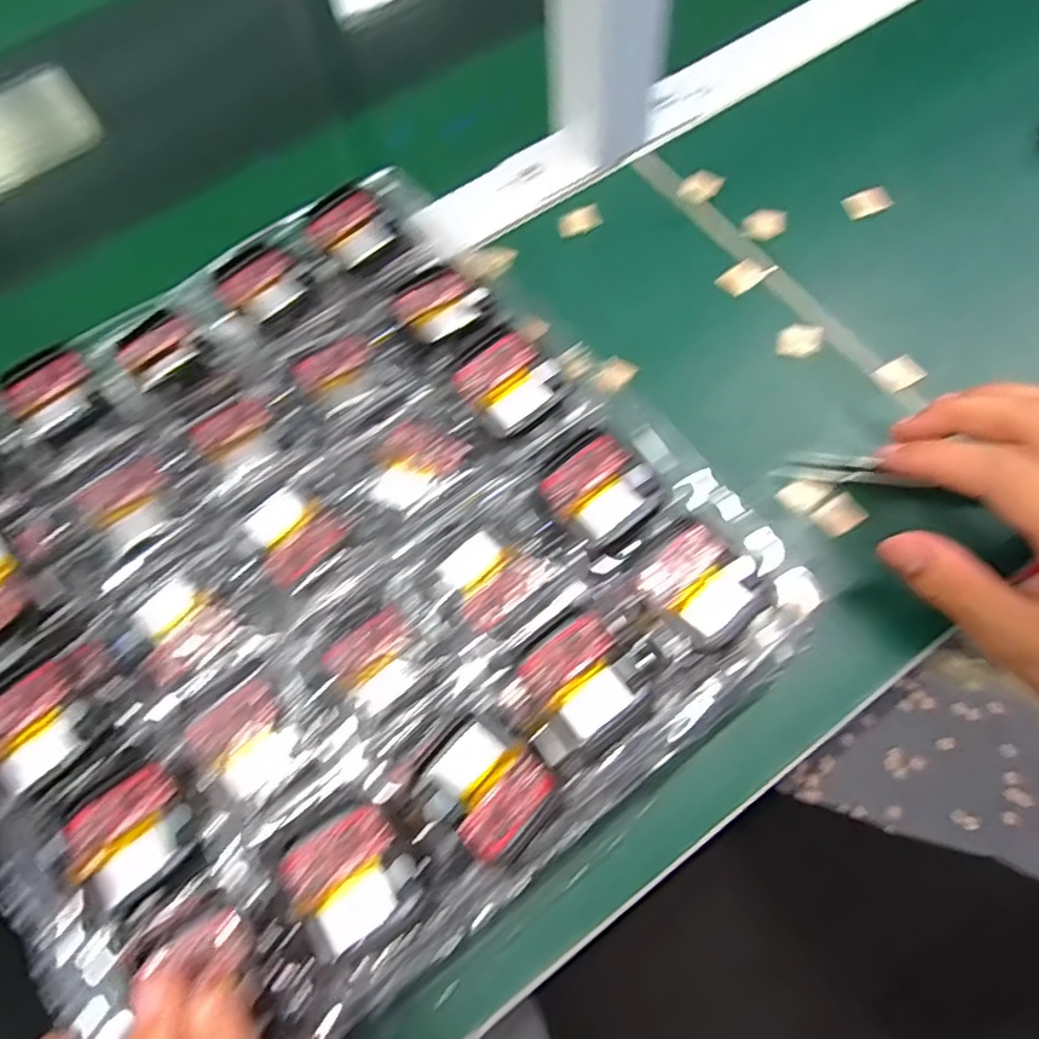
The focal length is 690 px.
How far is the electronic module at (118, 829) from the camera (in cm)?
21.8
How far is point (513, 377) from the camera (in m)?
0.268
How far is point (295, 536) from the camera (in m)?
0.262
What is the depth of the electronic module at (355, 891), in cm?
21.3
